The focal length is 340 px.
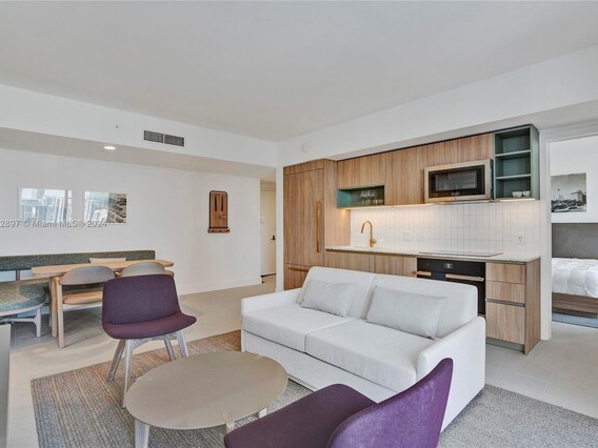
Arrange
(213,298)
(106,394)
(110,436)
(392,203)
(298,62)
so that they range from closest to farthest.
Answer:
(110,436)
(106,394)
(298,62)
(392,203)
(213,298)

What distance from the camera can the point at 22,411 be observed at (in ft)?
7.86

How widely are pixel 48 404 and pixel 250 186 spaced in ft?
17.7

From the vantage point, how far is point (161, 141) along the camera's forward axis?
476 centimetres

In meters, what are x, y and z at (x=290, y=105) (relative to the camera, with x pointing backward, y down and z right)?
(-4.21, -1.47, -0.11)

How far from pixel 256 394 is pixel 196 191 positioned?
17.7ft

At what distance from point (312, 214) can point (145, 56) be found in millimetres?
3080

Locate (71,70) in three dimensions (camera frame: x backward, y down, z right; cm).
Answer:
(-331, -147, -219)

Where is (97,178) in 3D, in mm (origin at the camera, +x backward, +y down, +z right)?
(-5465, -729, -3197)

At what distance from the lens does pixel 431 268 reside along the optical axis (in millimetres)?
3872

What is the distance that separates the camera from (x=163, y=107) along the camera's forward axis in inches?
169

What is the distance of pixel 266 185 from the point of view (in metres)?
8.58

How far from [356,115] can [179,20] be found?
8.60 feet

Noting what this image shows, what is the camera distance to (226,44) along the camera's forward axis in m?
2.82

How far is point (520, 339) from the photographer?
3.24 m

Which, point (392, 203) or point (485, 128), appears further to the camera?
point (392, 203)

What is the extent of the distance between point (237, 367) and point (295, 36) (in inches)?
97.6

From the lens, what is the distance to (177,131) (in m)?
4.91

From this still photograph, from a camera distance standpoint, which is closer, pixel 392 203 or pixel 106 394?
pixel 106 394

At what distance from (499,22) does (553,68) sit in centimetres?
95

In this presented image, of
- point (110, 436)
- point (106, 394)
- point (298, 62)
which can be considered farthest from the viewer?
point (298, 62)

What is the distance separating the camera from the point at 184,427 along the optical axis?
1470 mm

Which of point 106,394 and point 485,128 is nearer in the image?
point 106,394
